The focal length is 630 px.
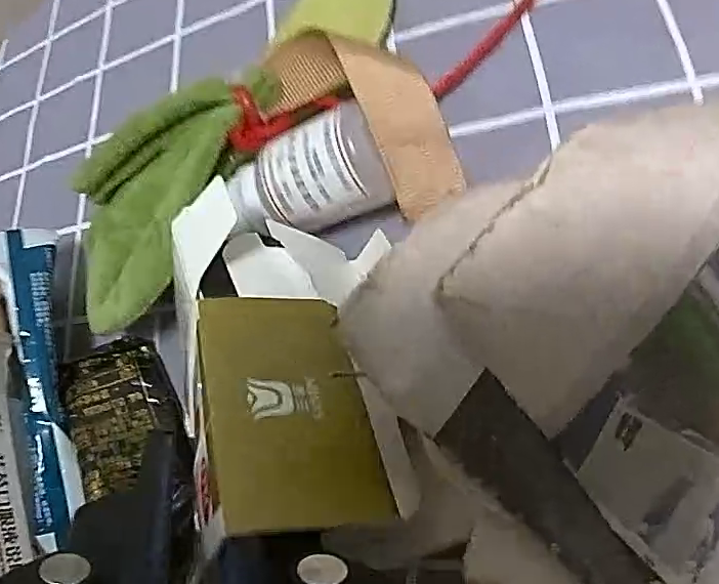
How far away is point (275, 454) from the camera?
100mm

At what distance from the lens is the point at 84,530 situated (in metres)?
0.082

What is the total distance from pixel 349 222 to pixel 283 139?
0.027 meters

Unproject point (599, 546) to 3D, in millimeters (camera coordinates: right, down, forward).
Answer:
(44, 42, 97)

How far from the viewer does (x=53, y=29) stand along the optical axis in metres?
0.247

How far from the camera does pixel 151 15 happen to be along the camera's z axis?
21.8 centimetres

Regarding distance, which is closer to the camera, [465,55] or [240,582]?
[240,582]

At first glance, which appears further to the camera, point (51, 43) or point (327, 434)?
point (51, 43)

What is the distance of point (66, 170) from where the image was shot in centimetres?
21.6

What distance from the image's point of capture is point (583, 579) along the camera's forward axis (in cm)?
9.8

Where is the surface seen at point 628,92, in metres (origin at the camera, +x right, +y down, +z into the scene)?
(0.068, -0.047, 0.140)

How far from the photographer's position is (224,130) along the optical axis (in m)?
0.151

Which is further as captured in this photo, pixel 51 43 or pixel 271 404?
pixel 51 43

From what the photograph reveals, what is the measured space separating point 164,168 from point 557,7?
0.377 ft

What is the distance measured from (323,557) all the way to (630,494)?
2.05 inches

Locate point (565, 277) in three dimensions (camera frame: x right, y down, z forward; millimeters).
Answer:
(32, -2, 93)

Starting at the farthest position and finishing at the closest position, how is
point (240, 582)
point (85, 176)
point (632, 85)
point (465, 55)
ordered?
point (85, 176) > point (465, 55) > point (632, 85) > point (240, 582)

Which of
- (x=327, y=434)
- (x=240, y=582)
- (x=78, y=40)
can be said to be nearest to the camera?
(x=240, y=582)

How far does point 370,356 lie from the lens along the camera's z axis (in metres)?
0.098

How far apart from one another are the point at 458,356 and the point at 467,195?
0.027m

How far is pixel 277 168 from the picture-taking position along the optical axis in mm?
147

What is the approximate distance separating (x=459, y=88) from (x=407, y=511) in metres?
0.107
